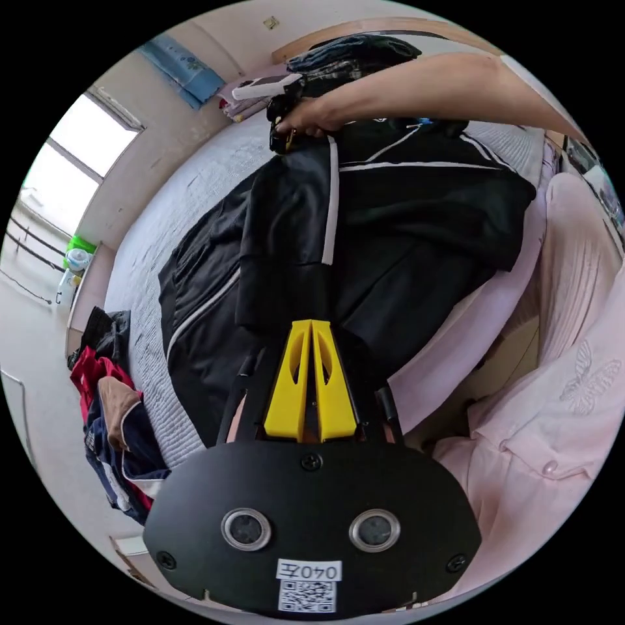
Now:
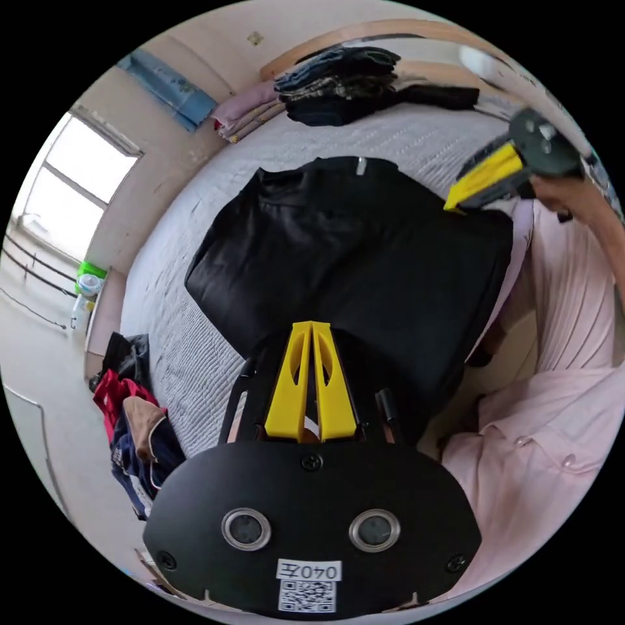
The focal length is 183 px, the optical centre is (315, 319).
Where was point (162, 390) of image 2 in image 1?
[139, 372]
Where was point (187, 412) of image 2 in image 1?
[163, 397]
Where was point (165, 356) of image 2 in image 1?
[145, 334]
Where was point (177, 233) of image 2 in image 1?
[170, 207]
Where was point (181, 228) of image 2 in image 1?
[175, 202]
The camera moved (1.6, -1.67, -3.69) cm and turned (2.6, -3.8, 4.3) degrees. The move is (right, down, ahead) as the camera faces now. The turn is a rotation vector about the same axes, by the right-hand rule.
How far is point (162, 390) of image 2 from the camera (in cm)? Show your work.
In image 1: (139, 372)
Lens distortion: too large to triangulate
Estimated depth ≈ 39.3 cm
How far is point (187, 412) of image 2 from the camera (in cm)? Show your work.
In image 1: (163, 397)
Lens distortion: too large to triangulate
Estimated depth ≈ 31.5 cm
